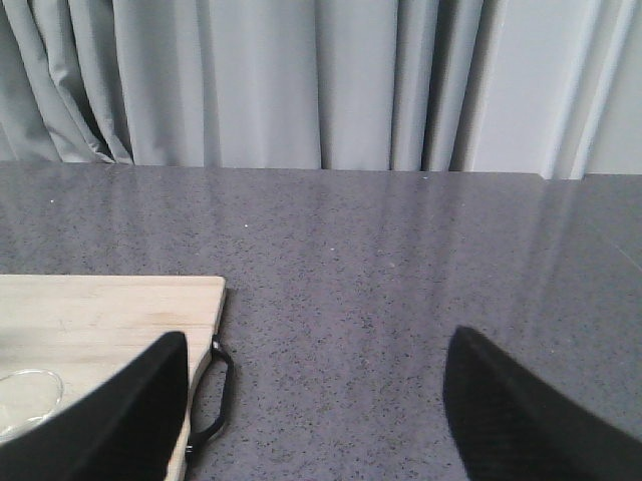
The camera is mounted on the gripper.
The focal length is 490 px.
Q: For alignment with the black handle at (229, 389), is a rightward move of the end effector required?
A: no
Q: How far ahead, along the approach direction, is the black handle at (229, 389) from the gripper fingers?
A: approximately 0.21 meters
